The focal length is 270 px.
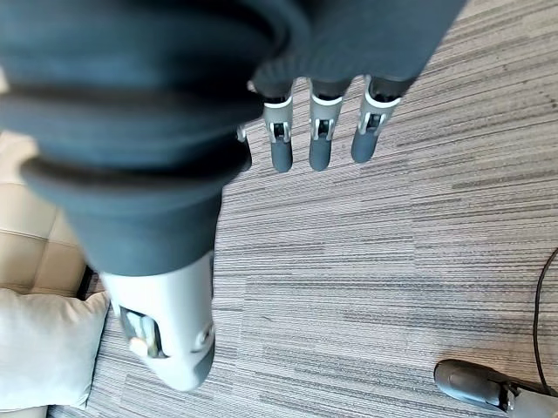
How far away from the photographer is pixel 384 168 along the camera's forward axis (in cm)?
68.7

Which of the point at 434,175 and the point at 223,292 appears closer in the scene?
the point at 434,175

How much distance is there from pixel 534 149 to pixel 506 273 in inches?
10.26

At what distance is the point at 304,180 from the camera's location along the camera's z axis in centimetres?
79.9

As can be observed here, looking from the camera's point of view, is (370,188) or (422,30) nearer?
(422,30)

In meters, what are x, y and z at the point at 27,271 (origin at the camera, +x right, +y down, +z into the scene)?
(-0.891, 0.179, 1.019)

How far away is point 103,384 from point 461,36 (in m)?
1.510

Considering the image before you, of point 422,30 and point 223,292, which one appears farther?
point 223,292

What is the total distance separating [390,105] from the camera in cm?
13.3

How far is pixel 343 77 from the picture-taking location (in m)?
0.083

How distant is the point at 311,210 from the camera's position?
2.482ft

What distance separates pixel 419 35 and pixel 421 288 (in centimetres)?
61.1

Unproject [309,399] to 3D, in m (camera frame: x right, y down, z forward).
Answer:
(0.098, 0.395, 0.617)

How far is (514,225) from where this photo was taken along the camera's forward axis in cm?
53.0

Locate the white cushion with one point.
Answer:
(43, 348)

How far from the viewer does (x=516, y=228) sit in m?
0.528

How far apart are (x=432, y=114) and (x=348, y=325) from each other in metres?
0.543

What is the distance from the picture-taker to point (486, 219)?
55.5 cm
